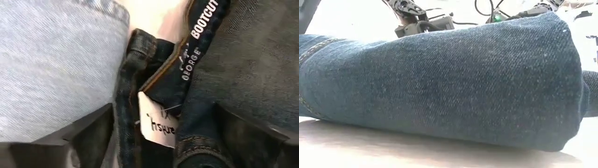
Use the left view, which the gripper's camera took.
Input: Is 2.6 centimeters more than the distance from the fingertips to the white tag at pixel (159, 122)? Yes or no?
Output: Yes
